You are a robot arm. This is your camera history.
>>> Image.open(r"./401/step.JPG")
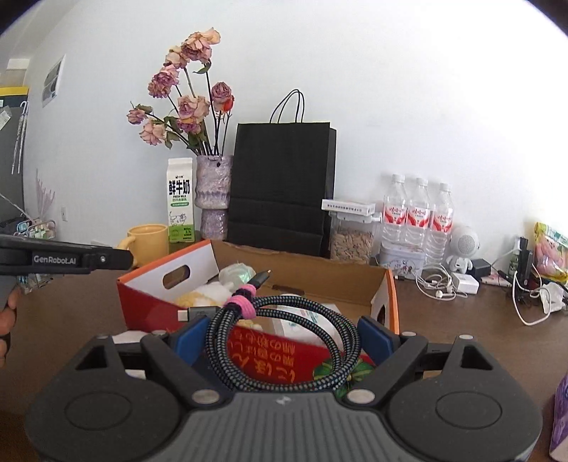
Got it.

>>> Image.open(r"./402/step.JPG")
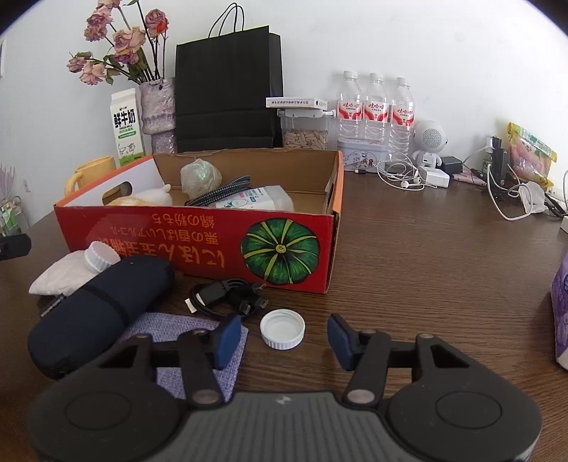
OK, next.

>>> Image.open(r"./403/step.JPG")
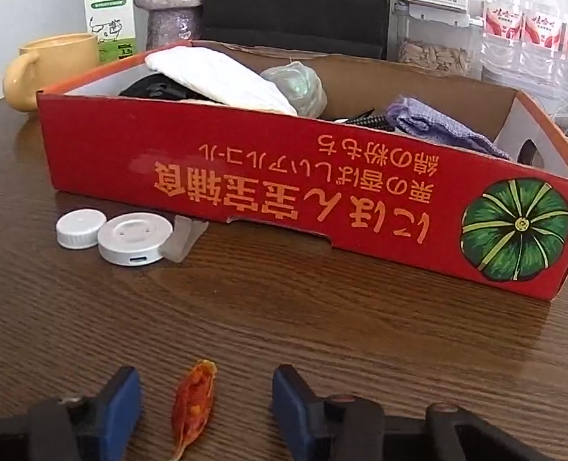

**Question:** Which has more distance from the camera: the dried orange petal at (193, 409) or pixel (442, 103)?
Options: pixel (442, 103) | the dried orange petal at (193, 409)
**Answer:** pixel (442, 103)

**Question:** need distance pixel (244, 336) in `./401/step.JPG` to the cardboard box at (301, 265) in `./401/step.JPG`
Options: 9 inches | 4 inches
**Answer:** 9 inches

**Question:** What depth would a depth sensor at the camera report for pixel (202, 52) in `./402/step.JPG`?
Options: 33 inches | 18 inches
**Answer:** 18 inches

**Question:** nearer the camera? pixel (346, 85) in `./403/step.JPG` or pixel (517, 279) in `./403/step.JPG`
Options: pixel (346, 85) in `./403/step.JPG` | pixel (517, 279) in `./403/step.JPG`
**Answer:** pixel (517, 279) in `./403/step.JPG`

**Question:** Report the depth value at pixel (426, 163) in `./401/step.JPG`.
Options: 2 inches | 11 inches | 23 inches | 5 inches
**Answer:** 23 inches

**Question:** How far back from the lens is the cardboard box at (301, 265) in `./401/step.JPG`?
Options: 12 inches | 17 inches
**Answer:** 17 inches

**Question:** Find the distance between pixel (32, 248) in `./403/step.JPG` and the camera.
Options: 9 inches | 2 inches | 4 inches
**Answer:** 9 inches

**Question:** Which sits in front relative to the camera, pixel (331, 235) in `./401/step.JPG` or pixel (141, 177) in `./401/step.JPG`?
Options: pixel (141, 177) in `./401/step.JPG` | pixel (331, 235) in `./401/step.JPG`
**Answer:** pixel (331, 235) in `./401/step.JPG`

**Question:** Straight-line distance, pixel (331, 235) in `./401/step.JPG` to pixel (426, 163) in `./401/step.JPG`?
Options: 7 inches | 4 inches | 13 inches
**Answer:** 13 inches

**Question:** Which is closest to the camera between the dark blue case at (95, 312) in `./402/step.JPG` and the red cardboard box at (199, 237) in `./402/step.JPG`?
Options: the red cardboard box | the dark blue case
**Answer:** the dark blue case

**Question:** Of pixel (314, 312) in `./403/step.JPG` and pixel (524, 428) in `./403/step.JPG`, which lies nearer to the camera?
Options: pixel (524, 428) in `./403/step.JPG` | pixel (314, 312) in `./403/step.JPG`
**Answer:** pixel (524, 428) in `./403/step.JPG`

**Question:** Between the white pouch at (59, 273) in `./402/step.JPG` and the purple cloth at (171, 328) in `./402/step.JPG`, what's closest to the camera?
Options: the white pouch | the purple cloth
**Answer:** the purple cloth

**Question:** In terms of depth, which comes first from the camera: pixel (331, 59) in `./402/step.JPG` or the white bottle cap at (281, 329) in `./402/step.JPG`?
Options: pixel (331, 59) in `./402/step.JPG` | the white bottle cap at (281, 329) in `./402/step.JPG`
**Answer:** the white bottle cap at (281, 329) in `./402/step.JPG`

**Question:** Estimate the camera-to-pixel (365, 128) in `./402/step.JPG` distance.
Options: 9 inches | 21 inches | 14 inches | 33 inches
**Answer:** 21 inches

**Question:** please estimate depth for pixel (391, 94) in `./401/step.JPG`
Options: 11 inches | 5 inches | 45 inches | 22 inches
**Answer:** 22 inches

